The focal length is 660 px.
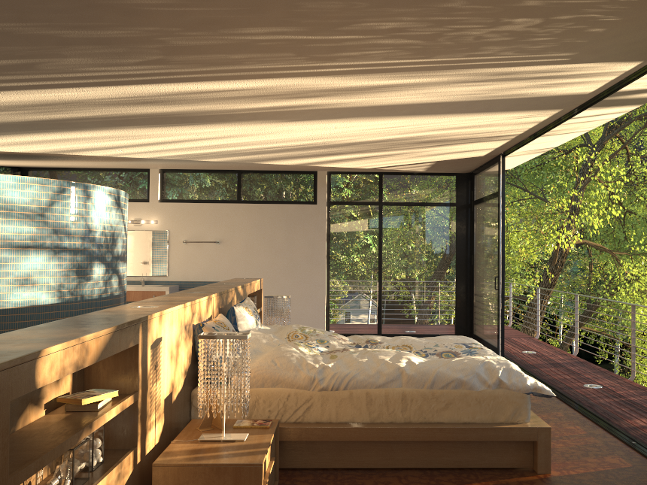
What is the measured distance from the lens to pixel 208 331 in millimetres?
4028

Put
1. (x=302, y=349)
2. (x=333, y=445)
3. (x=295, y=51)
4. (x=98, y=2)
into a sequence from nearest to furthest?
(x=98, y=2)
(x=295, y=51)
(x=333, y=445)
(x=302, y=349)

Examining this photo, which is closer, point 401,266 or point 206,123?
point 206,123

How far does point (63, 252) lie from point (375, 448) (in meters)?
2.40

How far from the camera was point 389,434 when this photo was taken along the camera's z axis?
12.5ft

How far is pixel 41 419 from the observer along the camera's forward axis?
98.9 inches

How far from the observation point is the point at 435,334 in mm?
9881

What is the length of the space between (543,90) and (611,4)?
5.53 ft

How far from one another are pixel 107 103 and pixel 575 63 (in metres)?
2.59

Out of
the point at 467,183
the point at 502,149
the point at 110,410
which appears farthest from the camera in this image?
the point at 467,183

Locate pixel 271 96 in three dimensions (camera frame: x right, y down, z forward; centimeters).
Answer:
(-28, -79, 364)

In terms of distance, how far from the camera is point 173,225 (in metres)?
9.91

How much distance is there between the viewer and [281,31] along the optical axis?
8.57 ft

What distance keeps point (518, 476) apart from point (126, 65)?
2981 millimetres

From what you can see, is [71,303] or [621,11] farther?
[71,303]

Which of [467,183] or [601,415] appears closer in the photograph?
[601,415]

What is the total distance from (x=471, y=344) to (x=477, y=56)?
2294 mm

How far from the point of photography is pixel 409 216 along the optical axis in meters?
9.92

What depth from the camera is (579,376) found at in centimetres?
676

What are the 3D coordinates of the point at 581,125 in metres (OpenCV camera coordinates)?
(2.58, -1.18, 6.52)

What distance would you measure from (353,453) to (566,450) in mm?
1433

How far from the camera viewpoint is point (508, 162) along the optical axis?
9369 millimetres

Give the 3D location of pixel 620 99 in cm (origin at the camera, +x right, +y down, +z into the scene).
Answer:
(243, -117, 530)
